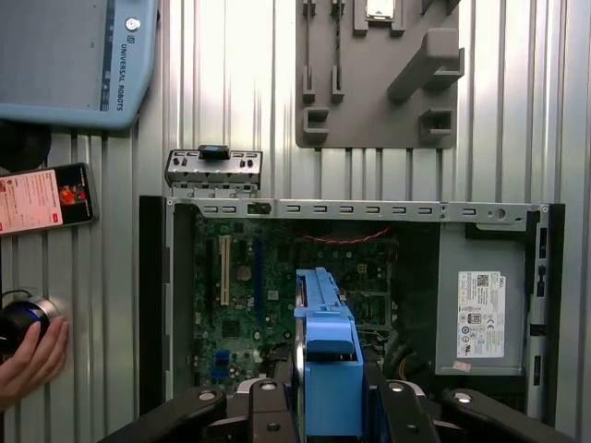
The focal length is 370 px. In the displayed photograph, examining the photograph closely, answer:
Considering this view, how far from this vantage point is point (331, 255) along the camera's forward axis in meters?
0.463

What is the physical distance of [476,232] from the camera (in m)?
0.316

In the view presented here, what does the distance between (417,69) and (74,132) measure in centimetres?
42.9

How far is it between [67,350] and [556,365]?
1.829 feet

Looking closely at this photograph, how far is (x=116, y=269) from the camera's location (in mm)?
479

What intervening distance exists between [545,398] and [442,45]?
0.324 meters

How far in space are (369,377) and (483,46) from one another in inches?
19.70

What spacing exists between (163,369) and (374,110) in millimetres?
378

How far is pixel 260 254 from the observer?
462mm

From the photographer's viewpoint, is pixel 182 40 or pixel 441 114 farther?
pixel 182 40

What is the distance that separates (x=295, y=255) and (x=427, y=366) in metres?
0.199

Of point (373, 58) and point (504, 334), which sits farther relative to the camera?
point (373, 58)

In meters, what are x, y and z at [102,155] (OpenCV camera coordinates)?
(-0.252, -0.093, 0.475)

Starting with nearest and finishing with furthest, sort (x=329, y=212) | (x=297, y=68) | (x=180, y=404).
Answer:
1. (x=180, y=404)
2. (x=329, y=212)
3. (x=297, y=68)

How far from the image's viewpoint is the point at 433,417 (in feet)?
0.346

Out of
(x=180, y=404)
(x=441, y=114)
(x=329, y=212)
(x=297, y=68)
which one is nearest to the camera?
(x=180, y=404)

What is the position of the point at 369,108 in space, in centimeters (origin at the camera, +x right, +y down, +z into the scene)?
(9.5, -15.1, 46.6)

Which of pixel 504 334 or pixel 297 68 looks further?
pixel 297 68

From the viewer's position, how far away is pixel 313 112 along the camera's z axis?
1.422 ft

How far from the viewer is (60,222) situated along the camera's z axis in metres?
0.466

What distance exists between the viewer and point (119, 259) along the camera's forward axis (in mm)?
478

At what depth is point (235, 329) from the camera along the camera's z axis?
46.5 centimetres

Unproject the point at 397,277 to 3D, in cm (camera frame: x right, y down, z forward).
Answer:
(12.7, 6.3, 45.3)
